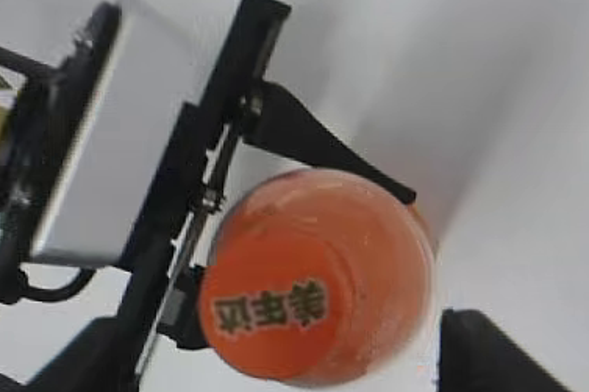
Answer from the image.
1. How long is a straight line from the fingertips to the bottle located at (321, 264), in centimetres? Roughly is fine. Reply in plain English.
That's about 3 cm.
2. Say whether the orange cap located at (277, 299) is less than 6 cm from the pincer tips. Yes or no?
yes
